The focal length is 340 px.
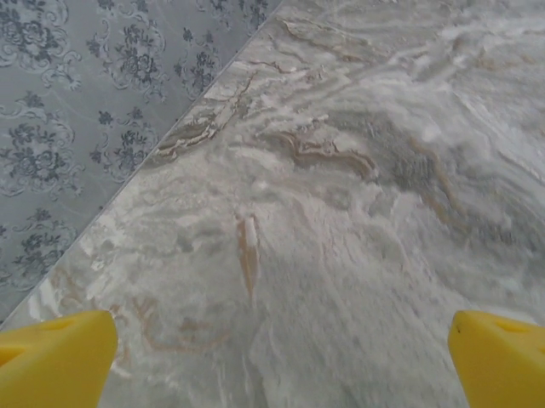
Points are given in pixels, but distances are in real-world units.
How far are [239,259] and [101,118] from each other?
178mm

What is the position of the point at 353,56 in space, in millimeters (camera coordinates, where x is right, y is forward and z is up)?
(63, 269, 120)

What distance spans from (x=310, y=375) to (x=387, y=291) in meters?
0.056

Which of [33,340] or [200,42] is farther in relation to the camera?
[200,42]

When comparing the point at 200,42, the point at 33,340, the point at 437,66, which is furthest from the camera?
the point at 200,42

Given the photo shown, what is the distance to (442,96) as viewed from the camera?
22.9 centimetres

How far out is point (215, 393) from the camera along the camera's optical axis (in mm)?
162

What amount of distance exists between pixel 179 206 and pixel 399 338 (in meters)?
0.155

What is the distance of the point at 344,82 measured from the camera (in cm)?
25.6

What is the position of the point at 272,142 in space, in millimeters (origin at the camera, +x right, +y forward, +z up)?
(-3, 239, 44)

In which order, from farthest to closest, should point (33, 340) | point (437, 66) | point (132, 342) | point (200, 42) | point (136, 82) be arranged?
point (200, 42) → point (136, 82) → point (437, 66) → point (132, 342) → point (33, 340)

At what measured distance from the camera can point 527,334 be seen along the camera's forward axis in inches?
2.90

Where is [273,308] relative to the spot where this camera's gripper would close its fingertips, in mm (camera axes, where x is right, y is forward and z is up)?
(-3, 84, -20)

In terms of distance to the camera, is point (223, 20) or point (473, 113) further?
point (223, 20)

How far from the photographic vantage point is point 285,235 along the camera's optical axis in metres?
0.198

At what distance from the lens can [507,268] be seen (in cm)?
16.3

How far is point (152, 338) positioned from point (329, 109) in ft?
0.621

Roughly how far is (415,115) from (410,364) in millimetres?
156

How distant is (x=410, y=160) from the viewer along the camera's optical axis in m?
0.207

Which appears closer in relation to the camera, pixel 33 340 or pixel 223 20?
pixel 33 340

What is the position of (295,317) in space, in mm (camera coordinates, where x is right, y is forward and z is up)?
(10, 172, -58)

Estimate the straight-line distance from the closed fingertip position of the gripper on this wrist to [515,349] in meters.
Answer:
0.054

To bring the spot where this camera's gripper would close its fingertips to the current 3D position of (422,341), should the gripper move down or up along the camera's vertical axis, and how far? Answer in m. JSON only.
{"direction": "down", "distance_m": 0.029}

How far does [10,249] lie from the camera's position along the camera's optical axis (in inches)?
9.72

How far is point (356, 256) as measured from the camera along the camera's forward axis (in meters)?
0.183

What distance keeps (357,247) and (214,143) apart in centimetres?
13.2

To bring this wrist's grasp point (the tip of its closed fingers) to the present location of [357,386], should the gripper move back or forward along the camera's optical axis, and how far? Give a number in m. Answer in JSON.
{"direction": "forward", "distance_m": 0.058}
